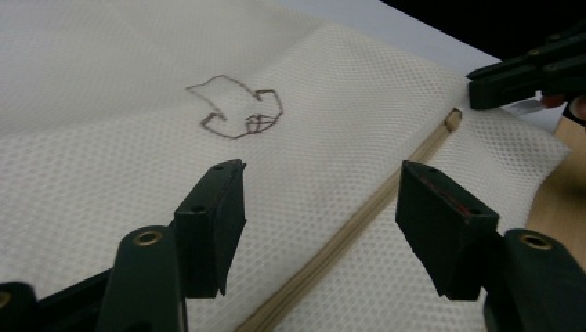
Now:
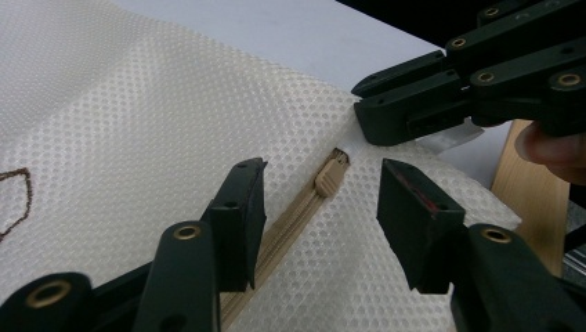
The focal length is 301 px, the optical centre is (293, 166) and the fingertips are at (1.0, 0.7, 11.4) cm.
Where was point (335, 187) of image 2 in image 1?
[456, 128]
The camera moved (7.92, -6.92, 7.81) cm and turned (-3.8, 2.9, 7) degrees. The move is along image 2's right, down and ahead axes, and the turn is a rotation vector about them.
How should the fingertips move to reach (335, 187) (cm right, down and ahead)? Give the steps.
In image 1: (456, 128)
Lens distortion: small
Without the rotation = (456, 128) rotated by (3.8, -2.9, -7) degrees = (432, 90)
Shift in x = 432 - 335 = 97 px
Pixels from centre = 432 - 293 = 139 px
Depth = (focal length · move right - pixels from centre · move ahead) / shift = (301 · 7.92 - 139 · 7.81) / 97 = (2383.92 - 1085.59) / 97 = 1298.33 / 97 = 13.4 cm
Right of the camera = (x - centre x) · depth / focal length = (335 - 293) · 13.4 / 301 = 1.9 cm
Down from the camera = (y - centre y) · depth / focal length = (187 - 166) · 13.4 / 301 = 0.9 cm
Offset = (right, down, depth) - fingertips = (1.9, 0.9, 13.4) - (1.0, 0.7, 11.4) = (0.9, 0.2, 2.0) cm
Is that point where the fingertips would close? no
